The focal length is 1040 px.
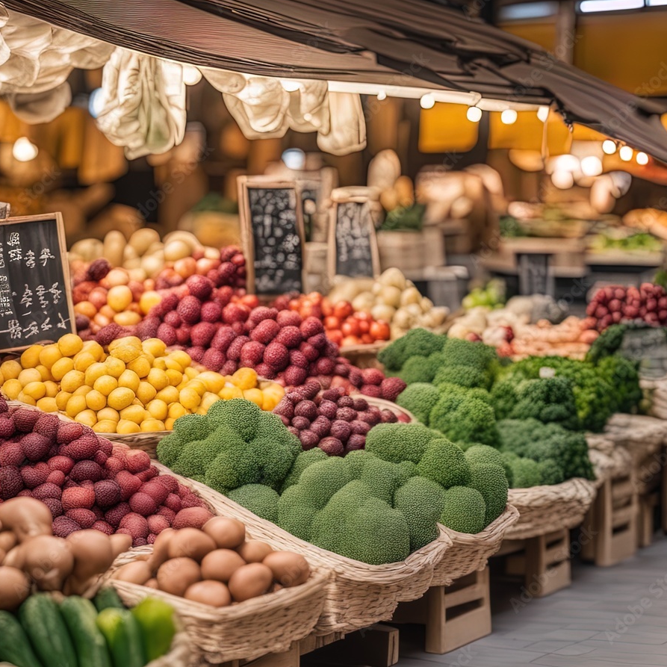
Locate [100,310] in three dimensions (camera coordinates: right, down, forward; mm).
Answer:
(-1132, -112, 5032)

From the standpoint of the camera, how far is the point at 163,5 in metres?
3.92

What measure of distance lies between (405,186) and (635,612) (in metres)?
5.98

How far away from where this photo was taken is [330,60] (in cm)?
448

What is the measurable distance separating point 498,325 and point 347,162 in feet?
13.0

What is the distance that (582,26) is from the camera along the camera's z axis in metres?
9.30

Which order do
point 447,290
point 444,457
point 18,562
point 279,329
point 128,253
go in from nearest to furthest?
point 18,562, point 444,457, point 279,329, point 128,253, point 447,290

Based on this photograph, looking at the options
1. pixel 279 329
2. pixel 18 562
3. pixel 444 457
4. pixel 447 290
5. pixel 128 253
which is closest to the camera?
pixel 18 562

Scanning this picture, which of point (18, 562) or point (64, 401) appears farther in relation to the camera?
point (64, 401)

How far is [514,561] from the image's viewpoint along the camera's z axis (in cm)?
527

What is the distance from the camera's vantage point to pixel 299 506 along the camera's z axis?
359cm

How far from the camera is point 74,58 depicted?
487 cm

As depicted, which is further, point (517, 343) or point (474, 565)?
point (517, 343)

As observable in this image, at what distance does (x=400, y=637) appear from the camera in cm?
441

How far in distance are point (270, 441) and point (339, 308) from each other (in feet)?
6.82

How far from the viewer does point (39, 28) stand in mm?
4133

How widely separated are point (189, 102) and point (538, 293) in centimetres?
376

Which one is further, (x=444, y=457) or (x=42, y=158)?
(x=42, y=158)

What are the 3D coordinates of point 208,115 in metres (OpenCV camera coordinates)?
(-1.19, -2.08, 9.87)

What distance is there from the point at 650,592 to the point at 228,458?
249 centimetres

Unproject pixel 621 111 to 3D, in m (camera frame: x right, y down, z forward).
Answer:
(1.75, -1.35, 6.32)

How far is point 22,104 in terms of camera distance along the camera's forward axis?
5.33m

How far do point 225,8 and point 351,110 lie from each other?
1.65 m
